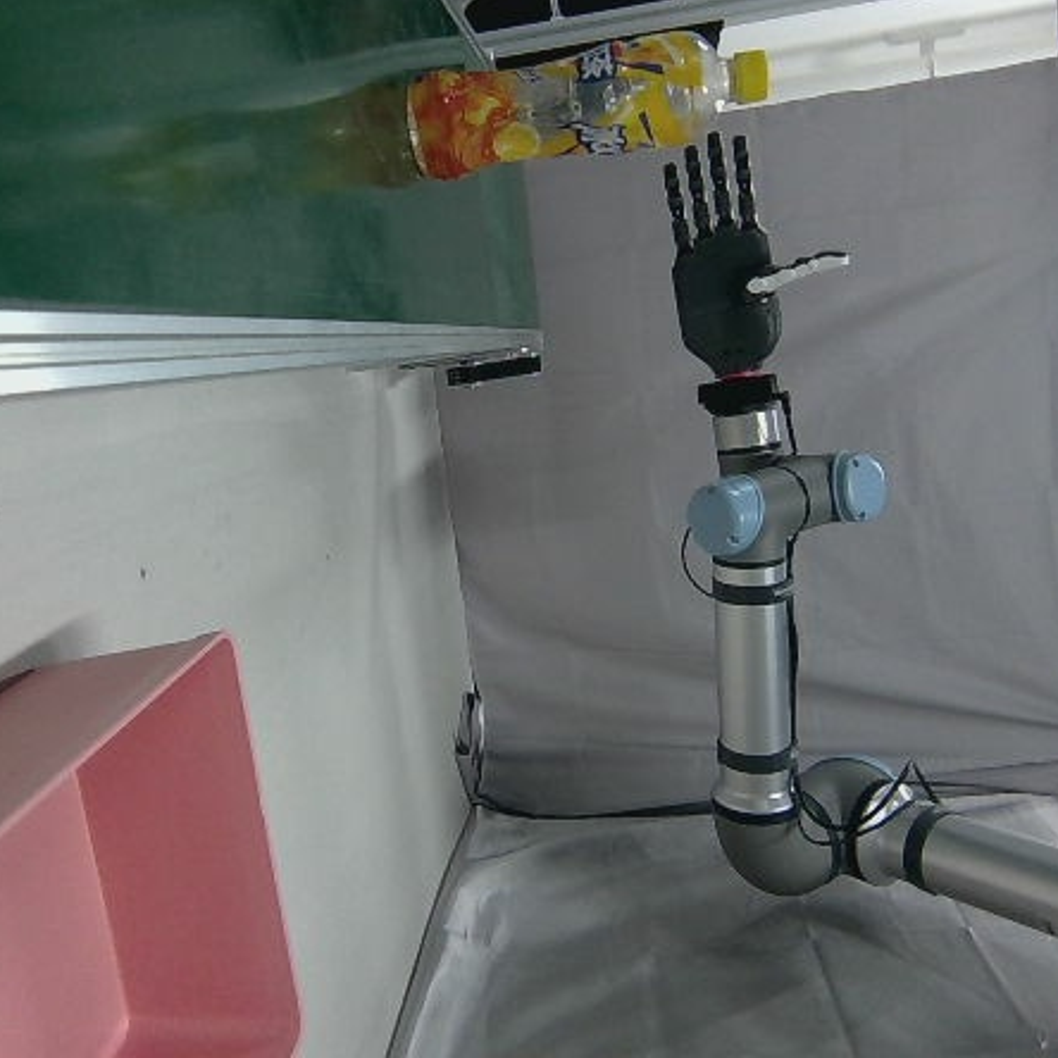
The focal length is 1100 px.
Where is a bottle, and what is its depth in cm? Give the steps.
Location: (651, 91)
Edges: (581, 53), (596, 152)
Size in pixels = √((596 − 581)² + (152 − 53)²) = 100 px
Physical size ≈ 6.3 cm
Distance from the camera = focal length × physical size ÷ size in pixels = 1100 × 6.3 ÷ 100 = 69.3 cm
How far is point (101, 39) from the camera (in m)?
0.29
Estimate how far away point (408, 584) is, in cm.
137.7
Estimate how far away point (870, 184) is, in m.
1.49
